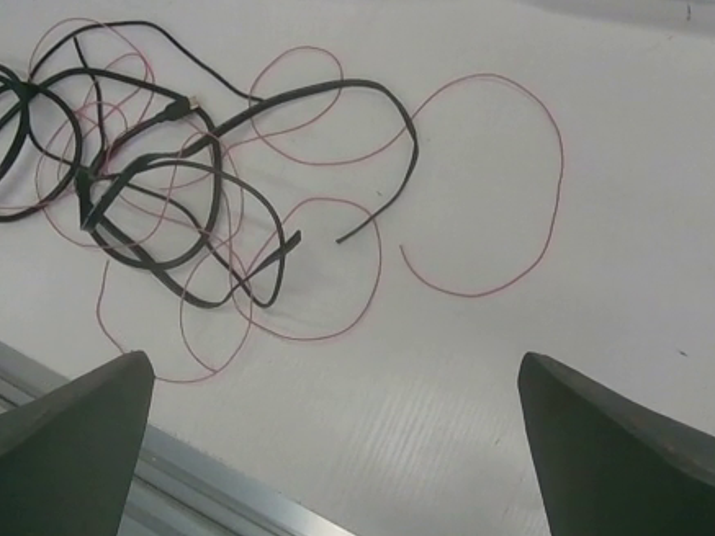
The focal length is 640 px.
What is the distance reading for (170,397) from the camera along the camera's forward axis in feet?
1.392

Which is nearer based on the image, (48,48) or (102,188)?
(102,188)

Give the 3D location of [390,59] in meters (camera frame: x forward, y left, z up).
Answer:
(0.483, -0.024, 0.155)

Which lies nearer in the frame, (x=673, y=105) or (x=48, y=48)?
(x=673, y=105)

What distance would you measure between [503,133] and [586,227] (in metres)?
0.088

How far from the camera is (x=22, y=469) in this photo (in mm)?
88

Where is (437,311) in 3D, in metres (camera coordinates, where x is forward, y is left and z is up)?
(0.416, -0.052, -0.028)

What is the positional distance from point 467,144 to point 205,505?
299 millimetres

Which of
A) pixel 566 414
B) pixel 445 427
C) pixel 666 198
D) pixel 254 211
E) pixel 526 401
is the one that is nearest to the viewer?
pixel 566 414

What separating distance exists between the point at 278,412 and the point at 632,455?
336mm

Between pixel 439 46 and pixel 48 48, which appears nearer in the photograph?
pixel 439 46

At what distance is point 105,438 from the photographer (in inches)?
4.67

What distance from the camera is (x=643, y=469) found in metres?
0.090

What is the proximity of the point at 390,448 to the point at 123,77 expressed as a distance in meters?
0.358

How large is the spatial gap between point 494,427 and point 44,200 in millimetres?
372

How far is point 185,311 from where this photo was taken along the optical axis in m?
0.443

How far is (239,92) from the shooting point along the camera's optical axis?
49.2 cm

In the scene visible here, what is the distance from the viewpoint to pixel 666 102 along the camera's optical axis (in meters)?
0.438

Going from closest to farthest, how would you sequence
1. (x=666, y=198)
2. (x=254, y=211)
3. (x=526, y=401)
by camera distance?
1. (x=526, y=401)
2. (x=666, y=198)
3. (x=254, y=211)

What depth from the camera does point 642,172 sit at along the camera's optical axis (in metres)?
0.426

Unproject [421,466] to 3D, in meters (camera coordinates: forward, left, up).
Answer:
(0.386, -0.039, -0.121)

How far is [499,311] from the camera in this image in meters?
0.410

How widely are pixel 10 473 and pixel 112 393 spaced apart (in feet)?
0.126
